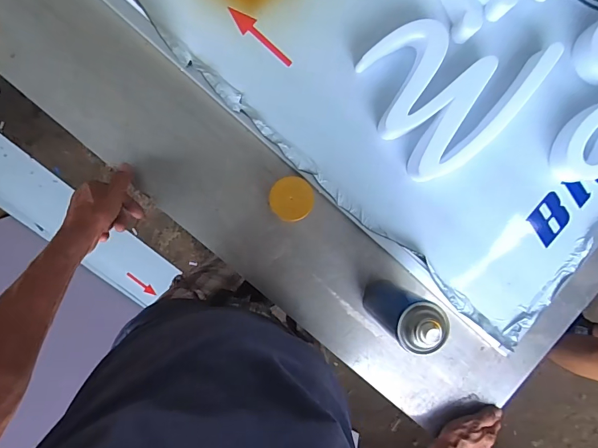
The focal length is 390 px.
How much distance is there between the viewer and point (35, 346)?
0.399m

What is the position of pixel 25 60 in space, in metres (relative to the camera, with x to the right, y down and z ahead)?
(-0.397, -0.239, 0.570)

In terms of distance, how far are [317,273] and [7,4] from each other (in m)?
0.598

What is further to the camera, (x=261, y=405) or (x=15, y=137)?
(x=15, y=137)

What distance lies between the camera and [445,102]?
1.836ft

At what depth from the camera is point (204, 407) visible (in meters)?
0.312

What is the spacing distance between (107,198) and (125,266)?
850mm

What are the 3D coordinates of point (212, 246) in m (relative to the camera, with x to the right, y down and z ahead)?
(-0.133, 0.035, 0.602)

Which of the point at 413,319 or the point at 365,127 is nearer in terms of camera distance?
the point at 413,319

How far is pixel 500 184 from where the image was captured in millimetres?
589

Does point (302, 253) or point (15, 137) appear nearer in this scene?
point (302, 253)

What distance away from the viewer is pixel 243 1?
22.43 inches

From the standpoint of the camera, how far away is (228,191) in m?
0.596

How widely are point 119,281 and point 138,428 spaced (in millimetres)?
1104

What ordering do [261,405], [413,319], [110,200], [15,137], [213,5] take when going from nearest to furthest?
[261,405], [413,319], [110,200], [213,5], [15,137]

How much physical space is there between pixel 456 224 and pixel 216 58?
16.90 inches

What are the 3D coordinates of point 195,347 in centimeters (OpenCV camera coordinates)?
(-9.4, 11.2, 35.3)

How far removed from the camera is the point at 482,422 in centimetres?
61.3

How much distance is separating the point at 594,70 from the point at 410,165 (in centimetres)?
30.3

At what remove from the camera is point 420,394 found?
0.627 m

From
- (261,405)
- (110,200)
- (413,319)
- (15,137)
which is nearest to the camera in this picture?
(261,405)

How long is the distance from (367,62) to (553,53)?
0.866 ft

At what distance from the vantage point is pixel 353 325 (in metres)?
0.618
